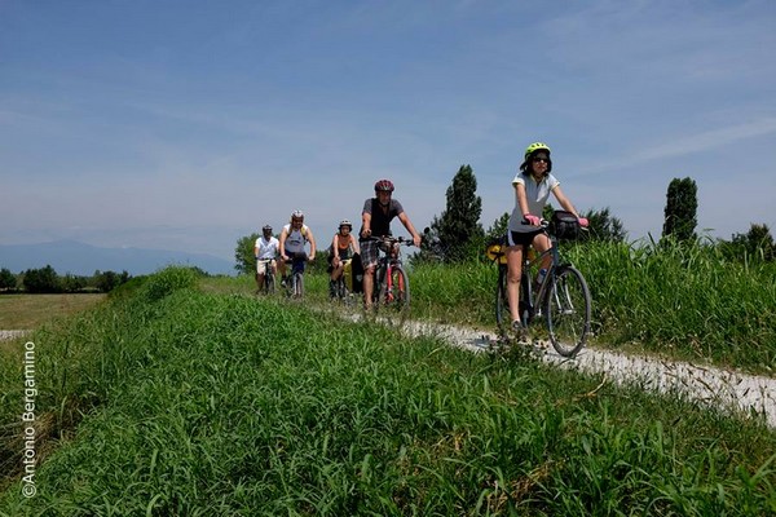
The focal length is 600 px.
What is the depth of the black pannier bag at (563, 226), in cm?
570.7
